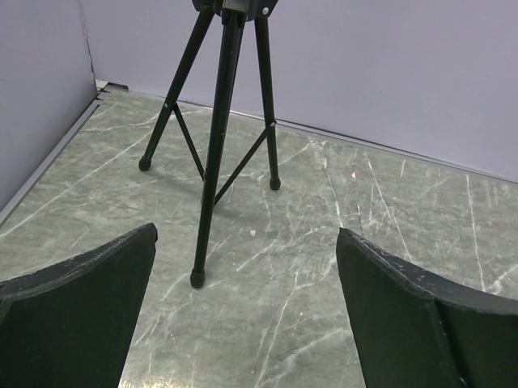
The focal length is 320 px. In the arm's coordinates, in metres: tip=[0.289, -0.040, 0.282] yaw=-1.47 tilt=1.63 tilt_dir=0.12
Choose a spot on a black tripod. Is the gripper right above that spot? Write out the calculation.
Black tripod: pixel (231, 42)
Spot straight below the gripper: (196, 375)
Offset right in the image ≈ -0.023 m, after correcting for the viewing angle (in raw pixels, the point is right of the landing spot)
Offset up in the image ≈ 0.193 m
Image right, in the arm's axes = (cos(yaw), sin(yaw)) = (cos(-1.47), sin(-1.47)) = (0.101, -0.995)
Image up, in the arm's axes = (-sin(yaw), cos(yaw)) = (0.995, 0.101)
Move = offset right · image right + offset up · image up = -0.023 · (0.101, -0.995) + 0.193 · (0.995, 0.101) = (0.190, 0.042) m
Goal = tip + move = (0.289, -0.040) + (0.190, 0.042) = (0.479, 0.002) m
Length of the move = √(0.190² + 0.042²) = 0.195 m
Lined up (within 0.02 m)? 0.195 ≥ 0.02, so no
